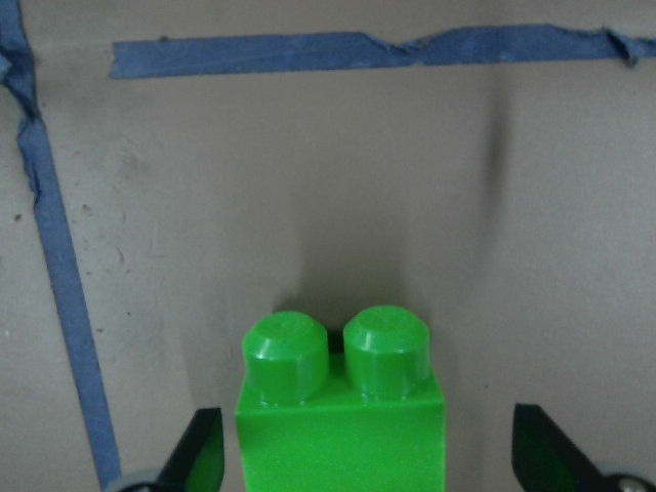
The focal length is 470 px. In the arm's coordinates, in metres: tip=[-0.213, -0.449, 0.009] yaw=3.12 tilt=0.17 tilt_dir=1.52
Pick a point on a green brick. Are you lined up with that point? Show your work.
Green brick: pixel (340, 431)
Where the gripper would land: (366, 420)
Gap right in the picture ~ -0.009 m
Gap up in the picture ~ 0.007 m (as if seen from straight overhead; perspective puts the point's pixel below the landing spot)
Picture right, in the arm's axes = (cos(yaw), sin(yaw)) = (cos(3.12), sin(3.12)) = (-1.000, 0.022)
Picture up, in the arm's axes = (-sin(yaw), cos(yaw)) = (-0.022, -1.000)
Move = gap right * picture right + gap up * picture up = -0.009 * (-1.000, 0.022) + 0.007 * (-0.022, -1.000) = (0.009, -0.007) m
Target = tip + move = (-0.213, -0.449) + (0.009, -0.007) = (-0.204, -0.456) m
Length of the move = sqrt(0.009**2 + (-0.007)**2) = 0.011 m
Lined up (within 0.02 m)? 0.011 < 0.02, so yes
